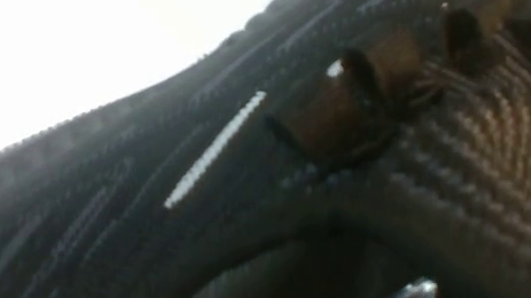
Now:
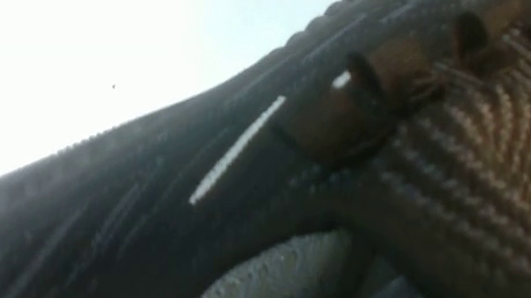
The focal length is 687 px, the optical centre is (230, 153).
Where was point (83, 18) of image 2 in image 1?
out of view
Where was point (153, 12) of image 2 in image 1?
out of view
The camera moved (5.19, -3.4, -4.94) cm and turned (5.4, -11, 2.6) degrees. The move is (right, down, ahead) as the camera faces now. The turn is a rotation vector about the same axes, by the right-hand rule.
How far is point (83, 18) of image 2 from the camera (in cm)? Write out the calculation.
Same point in image 1: out of view, so can't triangulate
Depth: about 48.2 cm
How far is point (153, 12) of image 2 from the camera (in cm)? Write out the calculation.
Same point in image 1: out of view, so can't triangulate
Depth: about 45.9 cm
